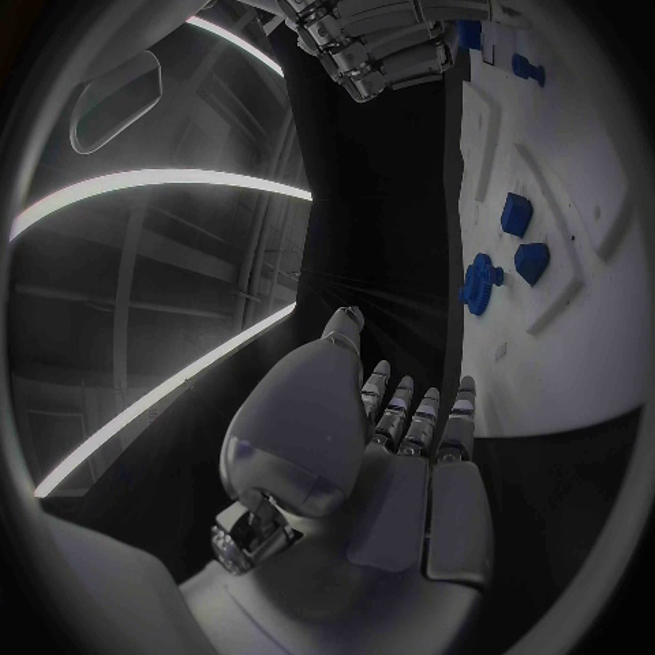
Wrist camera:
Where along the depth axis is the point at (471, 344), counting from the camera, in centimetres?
19.2 cm
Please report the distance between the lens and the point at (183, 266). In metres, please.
1.549 m
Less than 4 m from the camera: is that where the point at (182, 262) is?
yes
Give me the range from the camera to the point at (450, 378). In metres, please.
0.259 m
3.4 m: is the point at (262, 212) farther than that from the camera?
no
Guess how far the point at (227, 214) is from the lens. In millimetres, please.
1955 mm
